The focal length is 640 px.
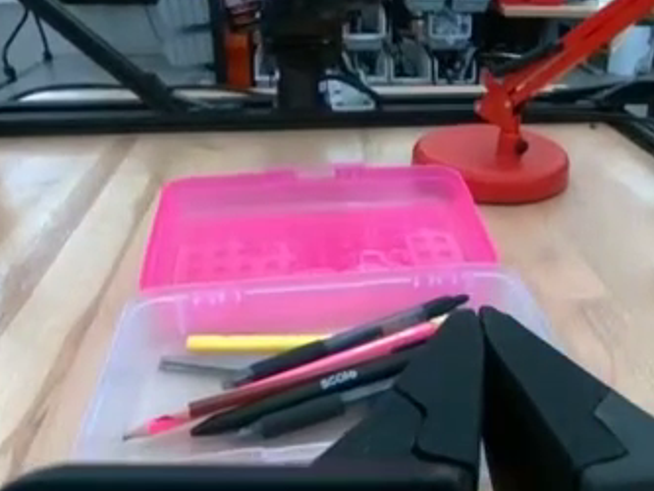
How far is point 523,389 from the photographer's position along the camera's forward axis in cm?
7.3

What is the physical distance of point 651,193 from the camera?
20.94 inches

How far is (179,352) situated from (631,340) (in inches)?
10.10

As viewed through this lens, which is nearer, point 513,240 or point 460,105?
point 513,240

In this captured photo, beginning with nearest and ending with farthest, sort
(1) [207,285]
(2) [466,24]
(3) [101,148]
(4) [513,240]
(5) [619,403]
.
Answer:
(5) [619,403] → (1) [207,285] → (4) [513,240] → (3) [101,148] → (2) [466,24]

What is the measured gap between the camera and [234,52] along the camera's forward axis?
2426mm

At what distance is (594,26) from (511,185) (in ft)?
0.459

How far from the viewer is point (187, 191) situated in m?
0.463

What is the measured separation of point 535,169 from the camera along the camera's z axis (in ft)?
1.728

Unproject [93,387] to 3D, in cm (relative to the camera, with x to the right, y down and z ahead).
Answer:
(-11.8, 7.3, 34.8)

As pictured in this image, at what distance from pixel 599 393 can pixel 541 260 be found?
0.389 meters

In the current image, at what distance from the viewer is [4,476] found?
0.977 feet

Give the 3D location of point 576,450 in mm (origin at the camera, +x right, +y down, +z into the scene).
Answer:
(24, 20, 59)

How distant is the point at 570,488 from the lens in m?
0.058

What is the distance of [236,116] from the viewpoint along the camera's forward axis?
70.5cm

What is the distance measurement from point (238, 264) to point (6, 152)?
356 millimetres

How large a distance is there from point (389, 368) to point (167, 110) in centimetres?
49.1

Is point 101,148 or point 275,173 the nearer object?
point 275,173

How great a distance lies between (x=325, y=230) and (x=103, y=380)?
19.7cm

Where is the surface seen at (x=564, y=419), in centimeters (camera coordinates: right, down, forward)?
(2.5, 1.8, 6.5)

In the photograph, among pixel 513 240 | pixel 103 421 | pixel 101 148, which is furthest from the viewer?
pixel 101 148

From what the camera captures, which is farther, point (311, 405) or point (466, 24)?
point (466, 24)

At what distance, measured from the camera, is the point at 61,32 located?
67.4 centimetres
